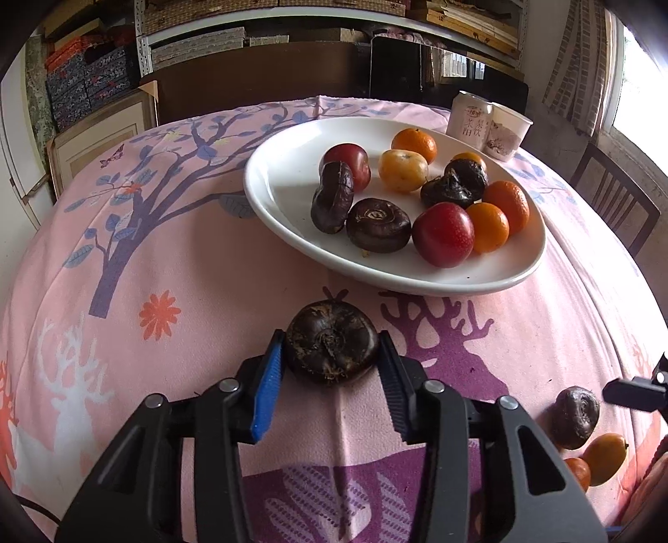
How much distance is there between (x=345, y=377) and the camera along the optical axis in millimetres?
100

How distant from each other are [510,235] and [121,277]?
30.2 centimetres

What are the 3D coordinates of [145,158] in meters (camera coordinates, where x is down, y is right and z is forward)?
(-0.167, -0.265, 0.270)

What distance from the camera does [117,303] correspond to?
0.431ft

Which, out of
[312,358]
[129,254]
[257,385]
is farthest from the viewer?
[129,254]

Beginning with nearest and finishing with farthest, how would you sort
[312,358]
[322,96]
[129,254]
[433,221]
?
1. [312,358]
2. [433,221]
3. [129,254]
4. [322,96]

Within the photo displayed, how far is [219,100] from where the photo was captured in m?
0.77

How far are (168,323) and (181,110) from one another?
1041 millimetres

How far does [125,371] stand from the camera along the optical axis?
0.344ft

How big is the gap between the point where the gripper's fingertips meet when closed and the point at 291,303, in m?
0.03

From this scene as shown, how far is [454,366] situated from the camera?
0.395 feet

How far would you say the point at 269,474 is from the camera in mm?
86

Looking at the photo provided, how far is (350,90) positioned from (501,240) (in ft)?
3.37

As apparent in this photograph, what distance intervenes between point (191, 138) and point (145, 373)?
336 millimetres

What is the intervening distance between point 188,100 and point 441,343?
3.683 ft

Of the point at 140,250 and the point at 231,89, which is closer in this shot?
the point at 140,250

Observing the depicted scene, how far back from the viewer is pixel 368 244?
0.15 metres

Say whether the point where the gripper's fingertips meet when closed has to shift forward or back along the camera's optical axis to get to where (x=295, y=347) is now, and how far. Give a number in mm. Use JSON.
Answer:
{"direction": "back", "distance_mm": 26}

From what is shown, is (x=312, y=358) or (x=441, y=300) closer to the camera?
(x=312, y=358)

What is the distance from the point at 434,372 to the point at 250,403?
0.304 feet

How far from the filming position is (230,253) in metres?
0.16

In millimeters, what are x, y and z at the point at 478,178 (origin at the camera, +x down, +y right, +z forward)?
(-80, 122, 177)

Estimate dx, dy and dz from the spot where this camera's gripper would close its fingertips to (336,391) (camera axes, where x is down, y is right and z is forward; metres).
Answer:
(0.020, 0.003, -0.018)

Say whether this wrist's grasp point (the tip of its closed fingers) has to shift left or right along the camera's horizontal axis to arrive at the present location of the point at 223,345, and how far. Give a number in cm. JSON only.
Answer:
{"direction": "left", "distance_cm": 5.6}

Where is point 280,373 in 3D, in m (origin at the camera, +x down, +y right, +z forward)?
(0.042, -0.022, 0.104)

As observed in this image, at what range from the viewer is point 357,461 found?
9.2cm

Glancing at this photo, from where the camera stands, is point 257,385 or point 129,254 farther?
point 129,254
